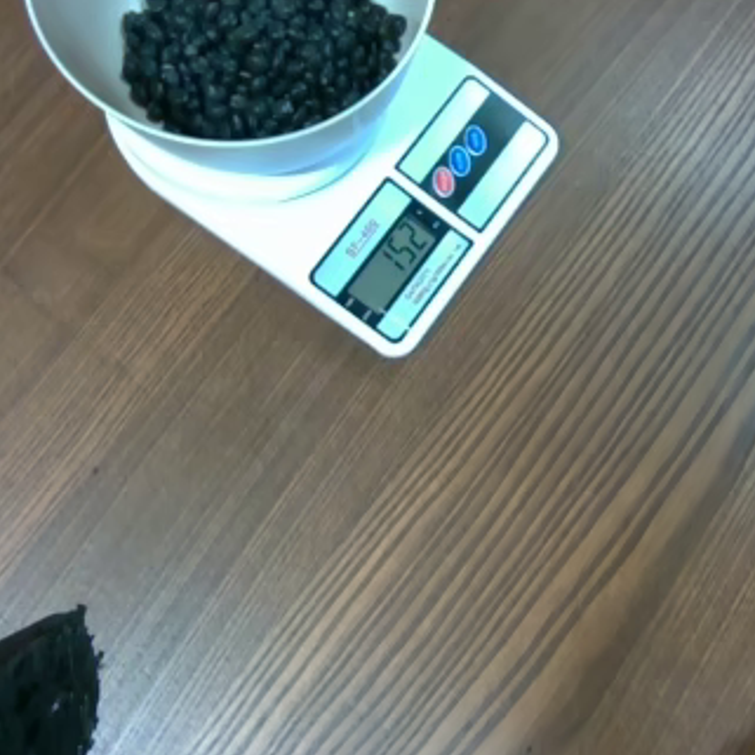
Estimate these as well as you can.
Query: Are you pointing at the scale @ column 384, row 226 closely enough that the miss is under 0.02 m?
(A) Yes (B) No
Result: B
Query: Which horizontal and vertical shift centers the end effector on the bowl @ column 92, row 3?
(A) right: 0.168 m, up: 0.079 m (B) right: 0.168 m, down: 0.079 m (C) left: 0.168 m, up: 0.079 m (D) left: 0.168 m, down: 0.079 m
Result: C
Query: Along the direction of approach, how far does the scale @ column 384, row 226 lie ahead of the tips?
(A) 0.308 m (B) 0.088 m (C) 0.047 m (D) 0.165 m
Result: A
